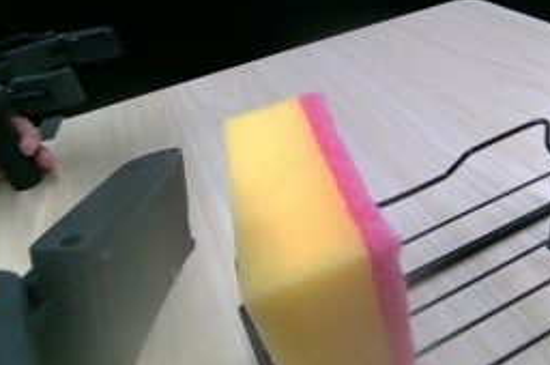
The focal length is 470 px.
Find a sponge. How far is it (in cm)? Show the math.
Pixel: (325, 252)
Endpoints: (238, 264), (397, 243)
Span in the image = √((397 − 238)² + (264 − 243)²) = 160 px
Physical span ≈ 3.2 cm
Depth = focal length × physical span / span in the image = 470 × 3.2 / 160 = 9.4 cm
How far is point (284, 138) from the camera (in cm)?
12.4
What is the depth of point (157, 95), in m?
0.491
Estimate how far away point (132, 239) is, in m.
0.073
